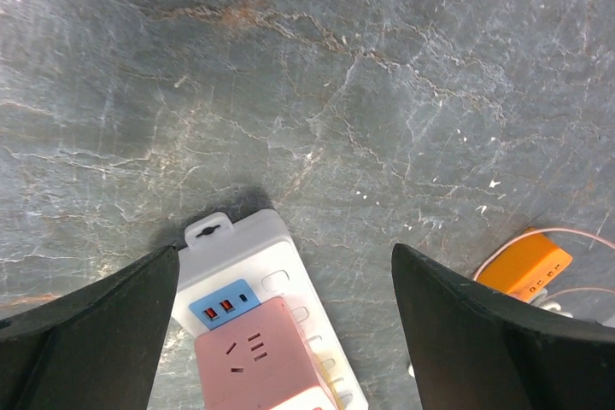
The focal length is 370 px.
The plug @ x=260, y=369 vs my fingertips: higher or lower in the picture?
lower
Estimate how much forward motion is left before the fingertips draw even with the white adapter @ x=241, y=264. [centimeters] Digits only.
1.9
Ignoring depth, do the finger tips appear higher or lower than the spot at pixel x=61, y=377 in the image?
higher
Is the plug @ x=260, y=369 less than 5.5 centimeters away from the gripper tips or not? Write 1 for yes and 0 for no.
0
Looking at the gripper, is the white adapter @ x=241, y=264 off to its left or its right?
left
